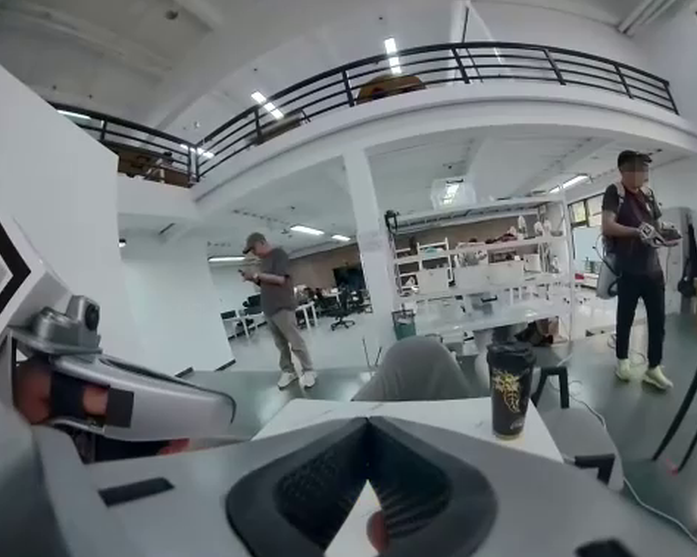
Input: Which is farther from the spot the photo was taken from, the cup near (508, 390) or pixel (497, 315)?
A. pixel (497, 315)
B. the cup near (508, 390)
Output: A
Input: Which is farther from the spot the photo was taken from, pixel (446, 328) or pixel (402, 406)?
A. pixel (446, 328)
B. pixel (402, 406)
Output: A
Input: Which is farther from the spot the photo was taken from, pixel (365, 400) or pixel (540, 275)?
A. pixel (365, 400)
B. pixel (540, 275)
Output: B
